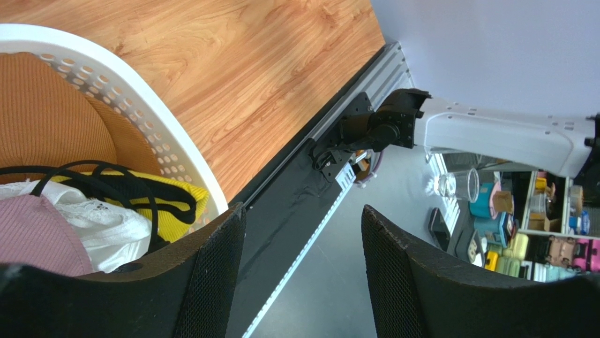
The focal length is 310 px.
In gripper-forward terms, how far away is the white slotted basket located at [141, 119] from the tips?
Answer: Around 11.6 cm forward.
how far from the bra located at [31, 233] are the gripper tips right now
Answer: I estimate 15.6 cm.
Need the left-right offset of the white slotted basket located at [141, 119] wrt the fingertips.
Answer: It comes to 13.9 cm left.
